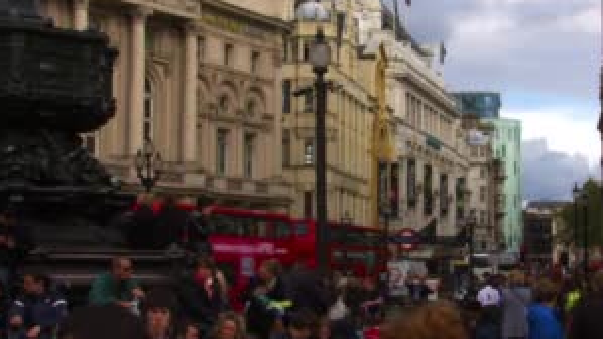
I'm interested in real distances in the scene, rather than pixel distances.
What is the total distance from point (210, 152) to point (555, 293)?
207 feet

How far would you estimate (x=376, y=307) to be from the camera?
28716 mm

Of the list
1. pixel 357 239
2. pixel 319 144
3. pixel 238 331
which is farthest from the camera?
pixel 357 239

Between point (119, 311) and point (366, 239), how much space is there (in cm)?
4766

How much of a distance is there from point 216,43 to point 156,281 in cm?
6167

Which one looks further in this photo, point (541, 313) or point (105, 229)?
point (105, 229)

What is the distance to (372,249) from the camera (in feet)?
170

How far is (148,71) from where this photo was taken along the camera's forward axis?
7077 centimetres

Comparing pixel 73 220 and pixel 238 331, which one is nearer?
pixel 238 331

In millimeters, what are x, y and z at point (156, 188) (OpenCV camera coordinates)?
(-7485, 999, 67255)

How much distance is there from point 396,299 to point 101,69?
95.0 feet

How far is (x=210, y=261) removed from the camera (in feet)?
50.1

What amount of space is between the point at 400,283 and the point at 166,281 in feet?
111

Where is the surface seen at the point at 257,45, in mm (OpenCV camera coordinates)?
(-2670, -7508, 78688)

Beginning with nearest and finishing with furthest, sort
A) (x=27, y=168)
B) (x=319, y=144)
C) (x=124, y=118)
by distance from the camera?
(x=27, y=168) < (x=319, y=144) < (x=124, y=118)

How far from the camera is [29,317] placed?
12.7 m

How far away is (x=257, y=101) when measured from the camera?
79.4 meters

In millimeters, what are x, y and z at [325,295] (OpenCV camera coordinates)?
(318, 1658, 16946)

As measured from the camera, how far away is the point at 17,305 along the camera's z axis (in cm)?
1276

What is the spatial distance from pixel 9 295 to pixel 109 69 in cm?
403

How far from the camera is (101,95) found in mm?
15856

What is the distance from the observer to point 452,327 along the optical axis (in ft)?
13.4
